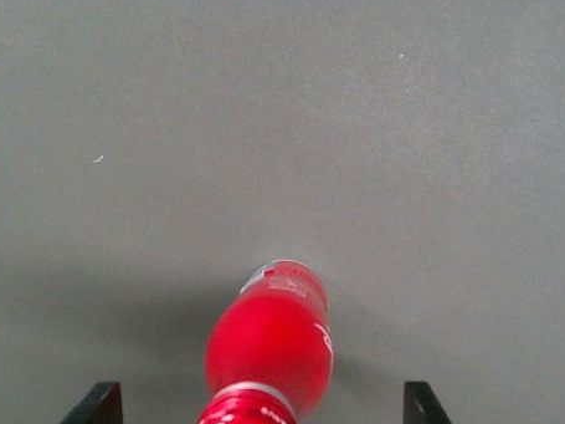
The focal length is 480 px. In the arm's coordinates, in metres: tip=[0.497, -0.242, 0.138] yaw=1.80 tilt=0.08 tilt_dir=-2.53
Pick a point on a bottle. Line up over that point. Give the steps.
Bottle: at (267, 350)
Spot straight below the gripper: (257, 390)
Gap right in the picture ~ 0.004 m
Gap up in the picture ~ 0.016 m
Picture right, in the arm's axes = (cos(yaw), sin(yaw)) = (cos(1.80), sin(1.80)) = (-0.227, 0.974)
Picture up, in the arm's axes = (-sin(yaw), cos(yaw)) = (-0.974, -0.227)
Move = gap right * picture right + gap up * picture up = 0.004 * (-0.227, 0.974) + 0.016 * (-0.974, -0.227) = (-0.016, 0.000) m
New position = tip + move = (0.497, -0.242) + (-0.016, 0.000) = (0.481, -0.242) m
Distance to move = sqrt((-0.016)**2 + 0.000**2) = 0.016 m
Lined up already (within 0.02 m)? 0.016 < 0.02, so yes
